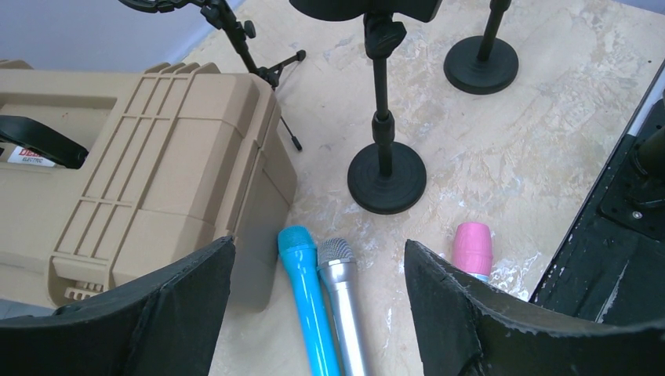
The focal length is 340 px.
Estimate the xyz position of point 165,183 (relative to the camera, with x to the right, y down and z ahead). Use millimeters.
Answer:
(-139, -6, 272)

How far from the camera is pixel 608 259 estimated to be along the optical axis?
0.388m

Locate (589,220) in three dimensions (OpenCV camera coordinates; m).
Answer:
(0.311, 0.036, 0.411)

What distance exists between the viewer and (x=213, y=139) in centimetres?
28.4

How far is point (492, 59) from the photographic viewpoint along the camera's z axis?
1.686 ft

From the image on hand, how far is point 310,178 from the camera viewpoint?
49.8cm

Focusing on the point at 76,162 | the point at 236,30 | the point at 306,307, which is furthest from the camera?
the point at 236,30

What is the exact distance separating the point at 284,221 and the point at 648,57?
1.917 ft

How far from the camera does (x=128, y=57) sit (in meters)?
0.602

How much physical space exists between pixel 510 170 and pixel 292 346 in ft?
1.204

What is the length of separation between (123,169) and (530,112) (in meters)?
0.515

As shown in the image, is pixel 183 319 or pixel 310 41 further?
pixel 310 41

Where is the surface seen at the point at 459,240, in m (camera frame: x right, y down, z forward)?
(0.143, 0.059, 0.397)

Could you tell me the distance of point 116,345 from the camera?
67 mm

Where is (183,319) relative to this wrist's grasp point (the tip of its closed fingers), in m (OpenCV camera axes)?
(-0.036, 0.013, -0.052)

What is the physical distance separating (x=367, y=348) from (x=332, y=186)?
0.219 metres

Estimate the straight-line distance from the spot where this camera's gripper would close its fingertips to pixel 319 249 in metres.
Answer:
0.275

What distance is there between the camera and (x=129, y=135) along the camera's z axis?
0.295 meters

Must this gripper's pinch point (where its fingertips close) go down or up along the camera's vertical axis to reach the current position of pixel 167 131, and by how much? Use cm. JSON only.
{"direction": "up", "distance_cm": 7.5}

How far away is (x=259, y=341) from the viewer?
41.8cm

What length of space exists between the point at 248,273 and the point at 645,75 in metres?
0.610

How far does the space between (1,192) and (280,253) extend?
269mm

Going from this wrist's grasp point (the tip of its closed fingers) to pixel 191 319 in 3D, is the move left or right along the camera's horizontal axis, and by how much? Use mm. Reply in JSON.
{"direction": "left", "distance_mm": 36}

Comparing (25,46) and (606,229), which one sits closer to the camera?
(606,229)

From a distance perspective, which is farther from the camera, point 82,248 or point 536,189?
point 536,189

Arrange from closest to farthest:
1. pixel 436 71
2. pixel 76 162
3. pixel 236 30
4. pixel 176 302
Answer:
pixel 176 302 < pixel 76 162 < pixel 236 30 < pixel 436 71

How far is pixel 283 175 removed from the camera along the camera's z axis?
432 mm
